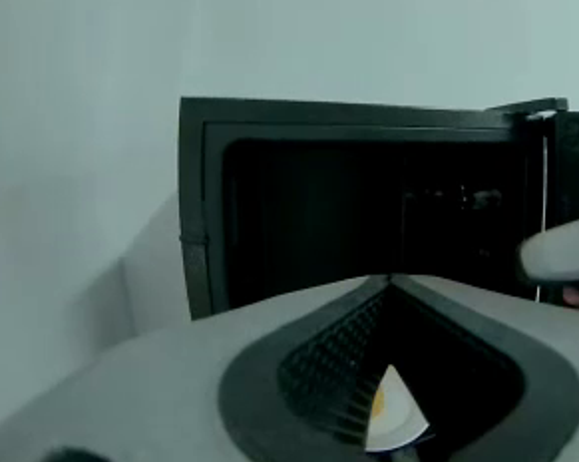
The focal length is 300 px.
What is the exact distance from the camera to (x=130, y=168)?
61.7 cm

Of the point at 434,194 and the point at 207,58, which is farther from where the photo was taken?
the point at 207,58

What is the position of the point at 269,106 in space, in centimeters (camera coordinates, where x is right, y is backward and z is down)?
(-1.9, -22.9, -9.7)

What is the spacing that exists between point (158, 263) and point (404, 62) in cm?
71.1

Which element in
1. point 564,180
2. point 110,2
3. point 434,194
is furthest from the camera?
point 110,2

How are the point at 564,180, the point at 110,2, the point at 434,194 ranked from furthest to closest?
the point at 110,2
the point at 434,194
the point at 564,180

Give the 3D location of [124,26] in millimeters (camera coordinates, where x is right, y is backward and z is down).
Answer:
(-379, -534, -392)

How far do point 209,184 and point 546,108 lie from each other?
0.33 metres

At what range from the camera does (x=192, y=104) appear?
8.91 inches

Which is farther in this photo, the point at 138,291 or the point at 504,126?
the point at 138,291

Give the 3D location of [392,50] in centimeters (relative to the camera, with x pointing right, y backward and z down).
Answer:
(22.5, -57.3, -40.8)

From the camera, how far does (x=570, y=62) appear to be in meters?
0.58

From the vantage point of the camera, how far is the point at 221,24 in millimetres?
548

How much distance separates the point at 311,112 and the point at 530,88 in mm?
808

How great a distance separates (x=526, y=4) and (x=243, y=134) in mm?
954

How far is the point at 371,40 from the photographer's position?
0.57 meters

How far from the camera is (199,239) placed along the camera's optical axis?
255mm

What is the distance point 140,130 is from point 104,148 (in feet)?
0.28

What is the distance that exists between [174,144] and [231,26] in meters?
0.27

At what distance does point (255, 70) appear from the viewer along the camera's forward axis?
1.903 feet

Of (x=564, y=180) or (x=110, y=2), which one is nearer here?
(x=564, y=180)

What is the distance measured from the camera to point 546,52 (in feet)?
1.86

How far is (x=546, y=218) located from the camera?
0.859 feet
